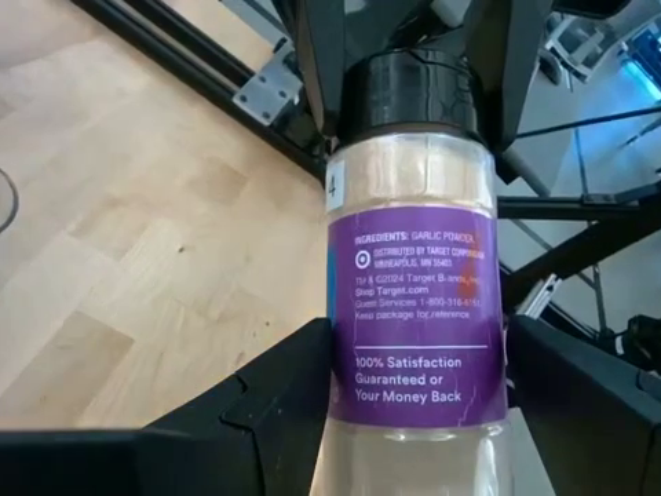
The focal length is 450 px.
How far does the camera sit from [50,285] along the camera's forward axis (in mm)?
353

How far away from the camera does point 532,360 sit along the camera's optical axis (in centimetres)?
8.8

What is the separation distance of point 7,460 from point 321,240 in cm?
48.0

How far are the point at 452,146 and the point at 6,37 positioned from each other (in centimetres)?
49.2

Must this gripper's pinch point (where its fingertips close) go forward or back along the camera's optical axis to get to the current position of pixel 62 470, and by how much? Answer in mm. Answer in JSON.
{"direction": "back", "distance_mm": 69}

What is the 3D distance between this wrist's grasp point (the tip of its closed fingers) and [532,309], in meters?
0.516

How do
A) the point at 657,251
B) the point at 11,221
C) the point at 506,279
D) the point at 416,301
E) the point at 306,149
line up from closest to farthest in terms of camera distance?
the point at 416,301 < the point at 11,221 < the point at 306,149 < the point at 506,279 < the point at 657,251

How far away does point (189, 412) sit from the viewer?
0.212 ft

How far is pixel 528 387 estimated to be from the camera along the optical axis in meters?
0.091

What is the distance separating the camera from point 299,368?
0.079m

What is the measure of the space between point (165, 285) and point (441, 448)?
34.9 centimetres

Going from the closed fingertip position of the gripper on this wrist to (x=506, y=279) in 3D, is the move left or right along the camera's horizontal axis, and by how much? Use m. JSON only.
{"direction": "right", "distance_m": 0.228}

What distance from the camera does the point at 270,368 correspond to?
0.078 m

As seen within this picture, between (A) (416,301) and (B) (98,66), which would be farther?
(B) (98,66)

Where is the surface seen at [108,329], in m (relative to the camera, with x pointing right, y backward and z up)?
(-0.169, -0.357, -0.063)

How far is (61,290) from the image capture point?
35.5 centimetres

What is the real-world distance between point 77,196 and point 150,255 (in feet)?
0.249

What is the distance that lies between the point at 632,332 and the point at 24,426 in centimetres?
75.3

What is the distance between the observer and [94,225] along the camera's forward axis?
39.3 centimetres

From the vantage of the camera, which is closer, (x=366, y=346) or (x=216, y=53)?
(x=366, y=346)

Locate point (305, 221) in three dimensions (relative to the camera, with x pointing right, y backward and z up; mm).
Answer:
(-28, -520, 31)

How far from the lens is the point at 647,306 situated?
117.85 inches

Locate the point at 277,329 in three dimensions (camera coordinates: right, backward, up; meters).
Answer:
(-0.049, -0.432, -0.078)

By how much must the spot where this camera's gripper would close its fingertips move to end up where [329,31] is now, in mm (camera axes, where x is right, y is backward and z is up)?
(-21, -8, 76)

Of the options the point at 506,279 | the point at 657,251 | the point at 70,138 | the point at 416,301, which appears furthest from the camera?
the point at 657,251

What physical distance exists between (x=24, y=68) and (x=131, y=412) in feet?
1.066

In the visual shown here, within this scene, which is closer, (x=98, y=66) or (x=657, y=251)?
(x=98, y=66)
